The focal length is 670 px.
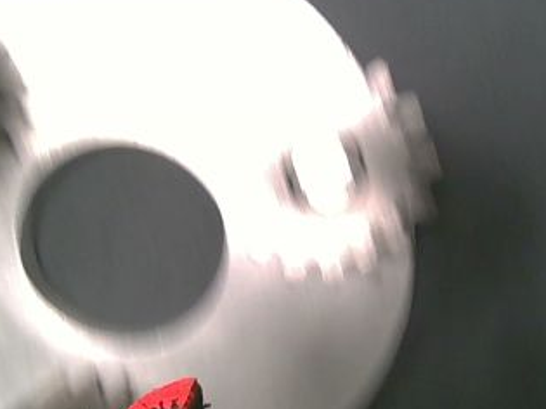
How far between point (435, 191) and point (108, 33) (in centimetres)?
8.4

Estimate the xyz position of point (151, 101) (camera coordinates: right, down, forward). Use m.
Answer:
(-0.027, -0.024, 0.157)

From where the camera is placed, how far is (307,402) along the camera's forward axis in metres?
0.16

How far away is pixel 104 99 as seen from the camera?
0.519 ft

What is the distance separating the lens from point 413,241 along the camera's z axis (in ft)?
0.51

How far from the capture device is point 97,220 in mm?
169

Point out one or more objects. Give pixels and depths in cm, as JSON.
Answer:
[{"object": "silver disc", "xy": [205, 33], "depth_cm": 15.3}]

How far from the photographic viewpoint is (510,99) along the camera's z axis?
151mm

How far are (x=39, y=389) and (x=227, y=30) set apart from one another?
0.328 feet

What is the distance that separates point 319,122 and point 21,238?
3.10 inches

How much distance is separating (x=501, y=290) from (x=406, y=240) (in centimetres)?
2.7

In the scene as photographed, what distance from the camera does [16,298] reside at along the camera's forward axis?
0.17 m

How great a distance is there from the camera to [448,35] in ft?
0.50

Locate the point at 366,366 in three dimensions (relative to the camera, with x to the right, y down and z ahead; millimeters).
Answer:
(23, 39, 160)

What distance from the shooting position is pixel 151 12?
0.507 feet
